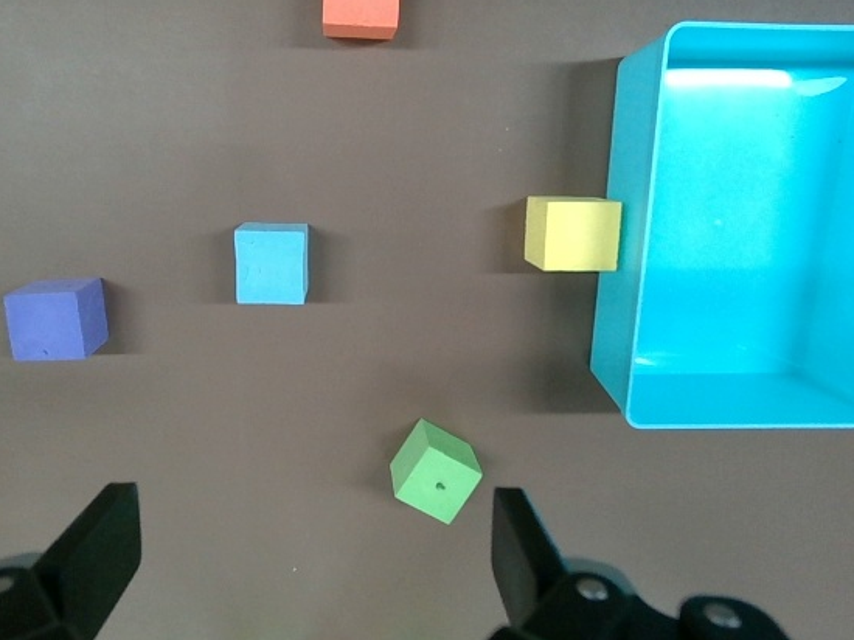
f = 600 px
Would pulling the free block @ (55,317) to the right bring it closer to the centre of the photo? Yes
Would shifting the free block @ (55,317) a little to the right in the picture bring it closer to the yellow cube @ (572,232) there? Yes
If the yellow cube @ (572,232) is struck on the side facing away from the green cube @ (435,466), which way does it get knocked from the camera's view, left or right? Left
